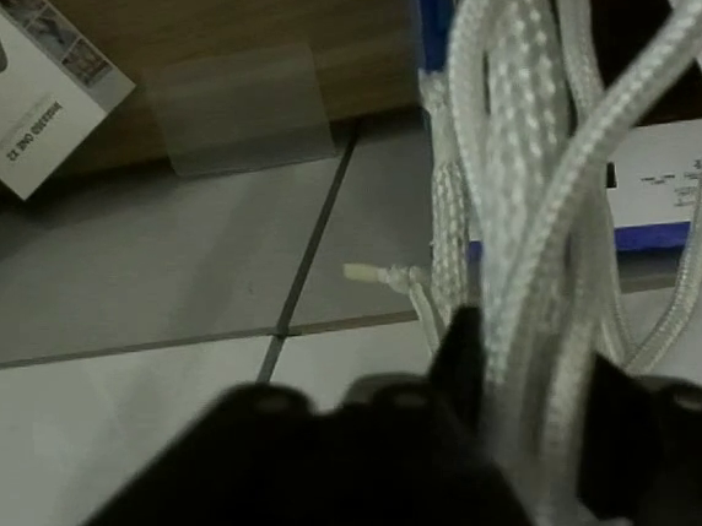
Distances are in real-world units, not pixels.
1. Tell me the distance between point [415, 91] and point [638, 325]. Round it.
28 cm
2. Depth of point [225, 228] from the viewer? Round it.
62 cm
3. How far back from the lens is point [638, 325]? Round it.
44 cm
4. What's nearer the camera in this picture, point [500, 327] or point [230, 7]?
Point [500, 327]
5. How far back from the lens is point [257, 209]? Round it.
63 cm
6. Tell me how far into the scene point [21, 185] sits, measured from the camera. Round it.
66 cm
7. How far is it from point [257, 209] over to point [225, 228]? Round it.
3 cm
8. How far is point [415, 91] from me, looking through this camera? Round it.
65 cm
